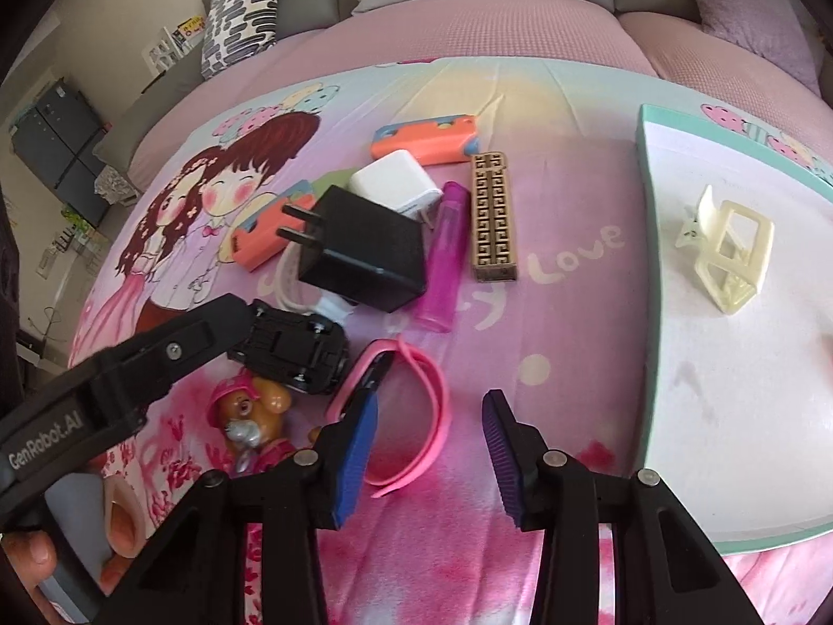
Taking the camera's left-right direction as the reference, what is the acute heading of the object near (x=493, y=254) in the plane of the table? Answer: 85 degrees
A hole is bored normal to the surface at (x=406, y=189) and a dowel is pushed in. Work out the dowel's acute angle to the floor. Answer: 84 degrees
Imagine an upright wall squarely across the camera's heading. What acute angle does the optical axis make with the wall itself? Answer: 28 degrees
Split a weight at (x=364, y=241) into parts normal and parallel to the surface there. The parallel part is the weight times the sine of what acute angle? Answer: 53 degrees
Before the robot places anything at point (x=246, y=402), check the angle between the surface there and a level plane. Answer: 34 degrees
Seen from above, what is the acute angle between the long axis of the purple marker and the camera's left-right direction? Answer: 77 degrees
